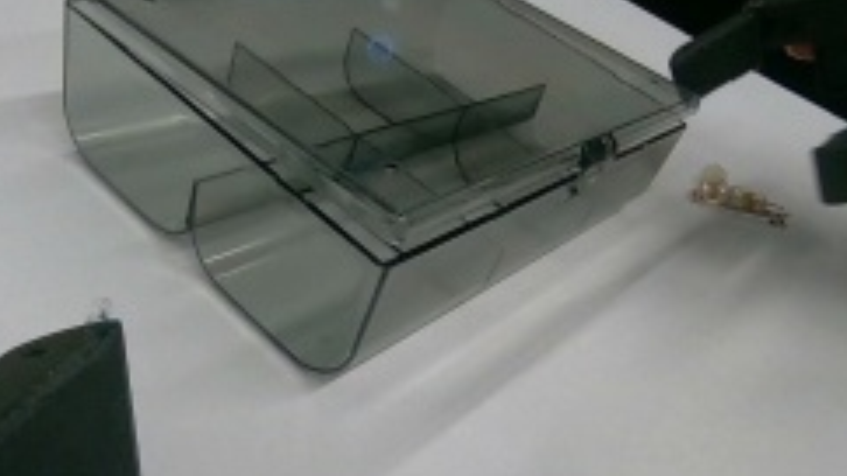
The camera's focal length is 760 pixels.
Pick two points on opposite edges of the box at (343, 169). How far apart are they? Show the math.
Physical size ≈ 19.2 cm
Endpoints: (105, 178), (661, 159)
Size in the image = sqrt((661 - 105)^2 + (178 - 159)^2) = 556 px
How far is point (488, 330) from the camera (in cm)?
23.1
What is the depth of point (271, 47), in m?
0.269
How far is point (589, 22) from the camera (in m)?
0.509
